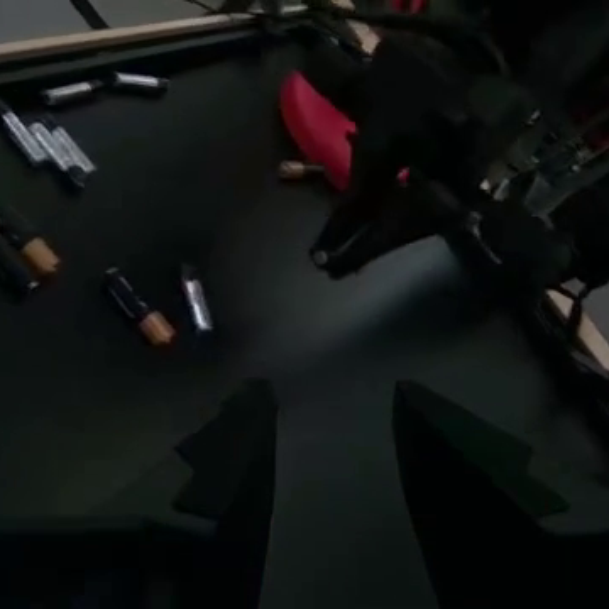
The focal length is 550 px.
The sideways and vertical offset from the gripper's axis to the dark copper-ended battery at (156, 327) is 7.8 cm left and 5.7 cm down.
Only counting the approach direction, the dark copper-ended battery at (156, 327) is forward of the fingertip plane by 18.4 cm.
